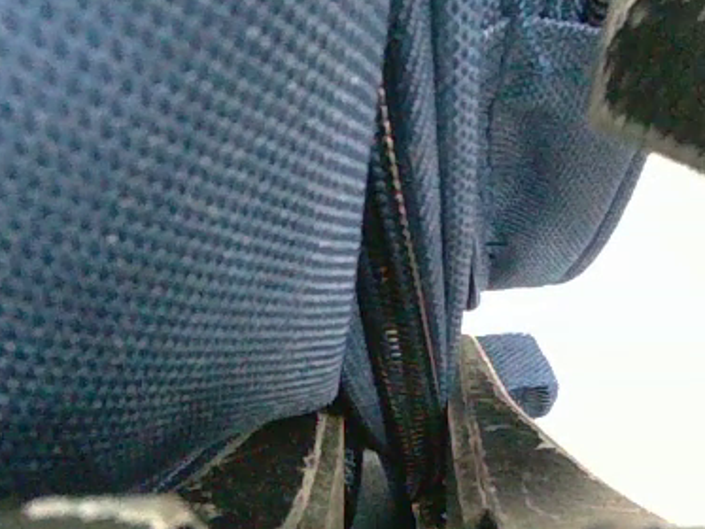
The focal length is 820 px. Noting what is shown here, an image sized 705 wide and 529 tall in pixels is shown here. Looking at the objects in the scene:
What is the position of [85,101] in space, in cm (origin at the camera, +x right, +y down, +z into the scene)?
(-2.1, -1.3, 6.6)

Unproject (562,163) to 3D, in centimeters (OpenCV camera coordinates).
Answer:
(3.2, -1.5, 12.1)

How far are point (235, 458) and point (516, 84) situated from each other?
0.059 meters

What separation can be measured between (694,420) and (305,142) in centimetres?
33.1

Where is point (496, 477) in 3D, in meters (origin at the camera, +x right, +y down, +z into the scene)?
(0.015, 0.022, 0.083)

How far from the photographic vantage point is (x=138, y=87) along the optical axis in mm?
67

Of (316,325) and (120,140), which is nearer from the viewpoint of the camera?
(120,140)

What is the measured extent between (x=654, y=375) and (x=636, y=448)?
1.51 inches

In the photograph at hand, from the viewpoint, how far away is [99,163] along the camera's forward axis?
69mm

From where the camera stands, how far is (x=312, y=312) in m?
0.094

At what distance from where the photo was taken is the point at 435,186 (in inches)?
3.83

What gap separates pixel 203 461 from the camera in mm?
98

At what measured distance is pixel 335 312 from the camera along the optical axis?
3.82 inches

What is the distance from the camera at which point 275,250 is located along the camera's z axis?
0.279 feet

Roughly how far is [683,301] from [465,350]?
0.297m

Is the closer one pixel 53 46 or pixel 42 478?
pixel 53 46

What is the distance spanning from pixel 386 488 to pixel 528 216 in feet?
0.154

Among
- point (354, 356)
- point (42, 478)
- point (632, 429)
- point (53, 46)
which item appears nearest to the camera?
point (53, 46)

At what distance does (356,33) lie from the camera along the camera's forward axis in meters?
0.077

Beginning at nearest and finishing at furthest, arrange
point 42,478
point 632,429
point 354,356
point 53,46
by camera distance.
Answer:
point 53,46, point 42,478, point 354,356, point 632,429

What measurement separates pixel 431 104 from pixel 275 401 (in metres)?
0.040

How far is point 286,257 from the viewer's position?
0.087 metres
